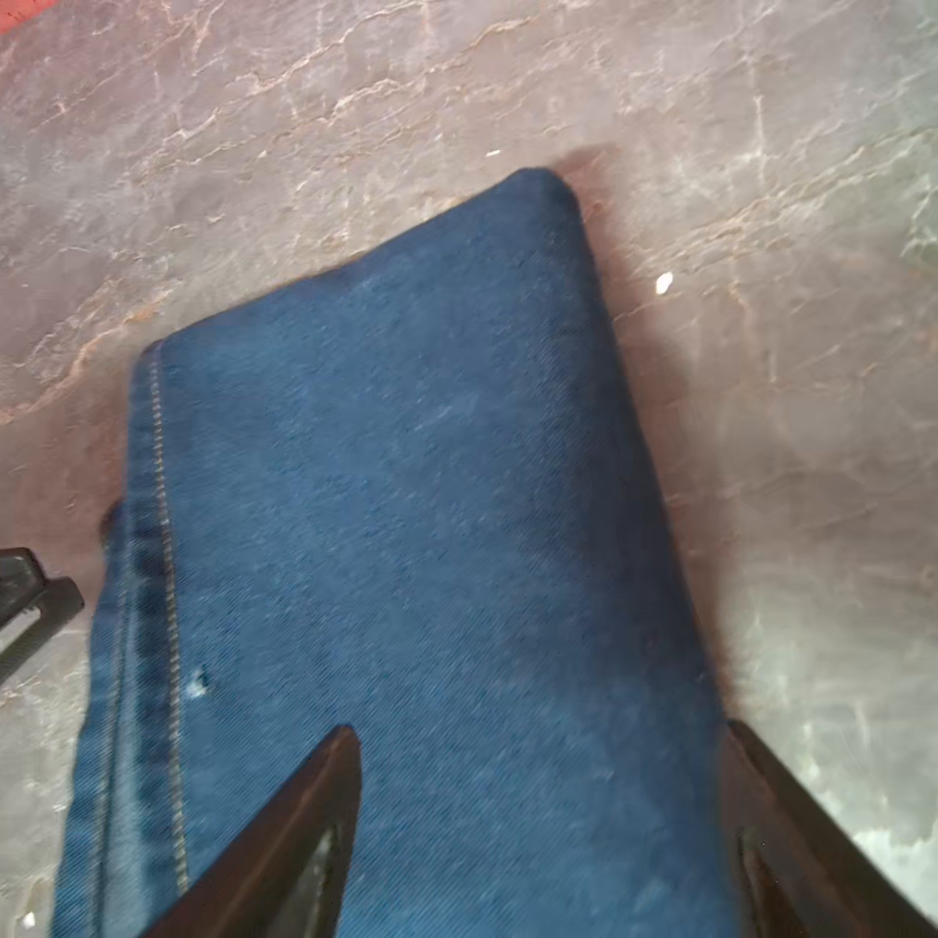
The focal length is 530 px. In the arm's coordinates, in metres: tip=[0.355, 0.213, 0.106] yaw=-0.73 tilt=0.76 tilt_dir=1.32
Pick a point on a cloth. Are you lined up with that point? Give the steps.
Cloth: pixel (392, 558)
Going straight down, the gripper lands at: (614, 683)
Gap right in the image ≈ -0.075 m
Gap up in the image ≈ 0.034 m
Image right, in the arm's axes = (cos(yaw), sin(yaw)) = (cos(-0.73), sin(-0.73)) = (0.745, -0.667)
Image up, in the arm's axes = (-sin(yaw), cos(yaw)) = (0.667, 0.745)
Move = gap right × image right + gap up × image up = -0.075 × (0.745, -0.667) + 0.034 × (0.667, 0.745) = (-0.033, 0.075) m
New position = tip + move = (0.355, 0.213) + (-0.033, 0.075) = (0.322, 0.288) m
Distance to move = √((-0.033)² + 0.075²) = 0.082 m
Lined up (within 0.02 m)? 0.082 ≥ 0.02, so no
